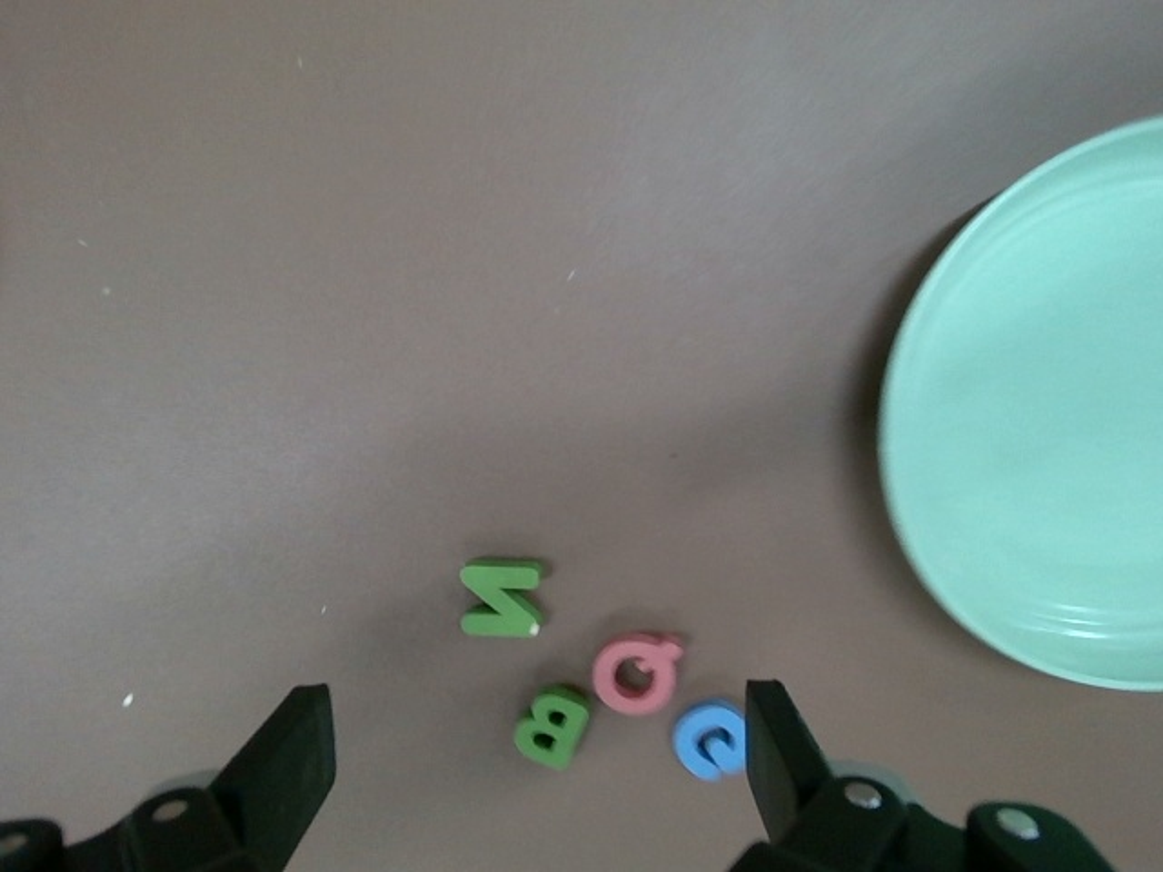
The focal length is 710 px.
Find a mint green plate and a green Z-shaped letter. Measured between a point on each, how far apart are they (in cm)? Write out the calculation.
Mint green plate: at (1023, 400), depth ≈ 26.2 cm
Green Z-shaped letter: at (506, 613), depth ≈ 28.5 cm
Difference in the image plane ≈ 21.4 cm
Depth difference = 28.5 - 26.2 = 2.3 cm
Distance = √(difference in the image plane² + depth difference²) = √(21.4² + 2.3²) = 21.5 cm
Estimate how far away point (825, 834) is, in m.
0.095
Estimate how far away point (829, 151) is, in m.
0.258
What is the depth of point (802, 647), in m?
0.286
